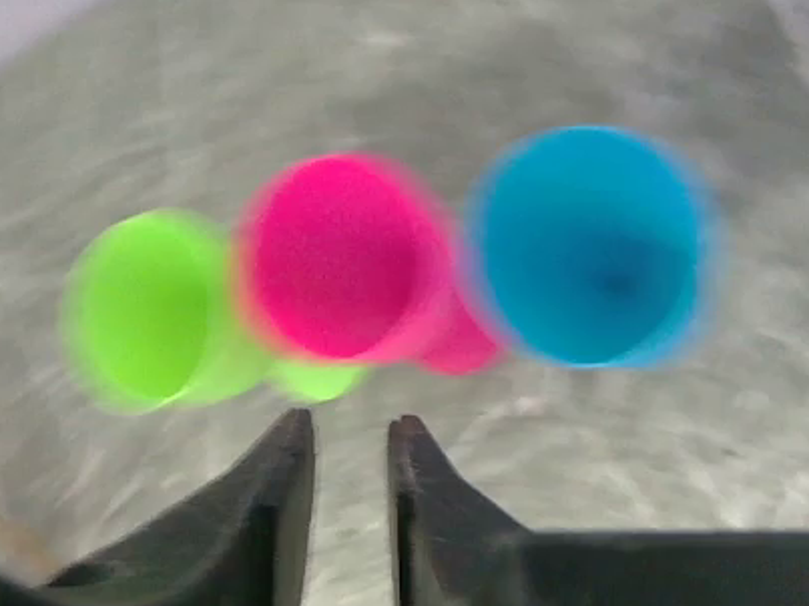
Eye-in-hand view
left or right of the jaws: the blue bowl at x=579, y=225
Right, judging by the image.
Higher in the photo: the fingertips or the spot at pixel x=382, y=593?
In the photo, the fingertips appear higher than the spot at pixel x=382, y=593.
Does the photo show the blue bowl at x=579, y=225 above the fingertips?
Yes.
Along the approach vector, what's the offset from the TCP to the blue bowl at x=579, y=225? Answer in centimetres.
Approx. 14 centimetres.
